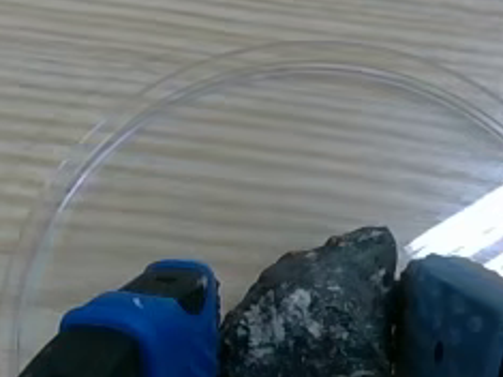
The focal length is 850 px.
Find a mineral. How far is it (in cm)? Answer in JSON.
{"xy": [311, 328], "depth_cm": 13.1}
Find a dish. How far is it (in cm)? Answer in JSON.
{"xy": [290, 142], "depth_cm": 13.8}
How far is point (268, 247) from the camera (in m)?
0.135
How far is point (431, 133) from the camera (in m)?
0.138
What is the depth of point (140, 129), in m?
0.139
